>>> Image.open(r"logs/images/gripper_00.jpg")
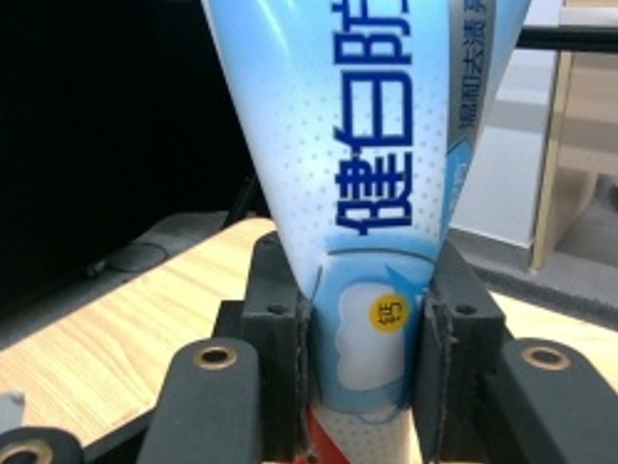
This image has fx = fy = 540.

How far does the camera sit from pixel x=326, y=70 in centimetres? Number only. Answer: 7.2
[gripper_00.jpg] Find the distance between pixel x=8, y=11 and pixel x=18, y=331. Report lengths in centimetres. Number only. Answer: 84.0
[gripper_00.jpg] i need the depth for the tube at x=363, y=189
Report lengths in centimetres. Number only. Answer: 7.6
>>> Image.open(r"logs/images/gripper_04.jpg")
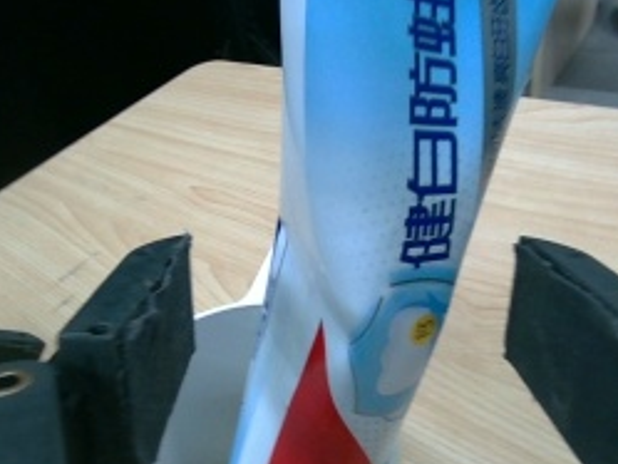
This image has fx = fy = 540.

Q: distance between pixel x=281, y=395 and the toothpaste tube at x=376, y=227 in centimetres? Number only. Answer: 4.4
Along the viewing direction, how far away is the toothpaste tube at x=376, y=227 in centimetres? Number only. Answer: 9.0
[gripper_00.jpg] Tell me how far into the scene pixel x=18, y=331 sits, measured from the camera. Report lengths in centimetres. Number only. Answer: 149.2
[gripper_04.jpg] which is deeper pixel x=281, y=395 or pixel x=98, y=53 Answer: pixel x=98, y=53
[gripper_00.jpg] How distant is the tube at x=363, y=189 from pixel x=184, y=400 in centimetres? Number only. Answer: 3.6
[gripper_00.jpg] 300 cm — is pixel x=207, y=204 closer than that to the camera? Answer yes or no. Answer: Yes.
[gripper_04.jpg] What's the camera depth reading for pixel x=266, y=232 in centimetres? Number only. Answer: 33.4
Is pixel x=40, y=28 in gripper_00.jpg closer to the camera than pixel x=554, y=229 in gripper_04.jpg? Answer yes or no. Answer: No.
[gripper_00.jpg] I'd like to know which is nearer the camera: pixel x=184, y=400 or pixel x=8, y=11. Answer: pixel x=184, y=400
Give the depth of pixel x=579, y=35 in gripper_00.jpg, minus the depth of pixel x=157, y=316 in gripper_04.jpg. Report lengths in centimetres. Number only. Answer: 93.8
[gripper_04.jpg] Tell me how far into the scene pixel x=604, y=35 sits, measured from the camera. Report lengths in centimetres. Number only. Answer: 167.6
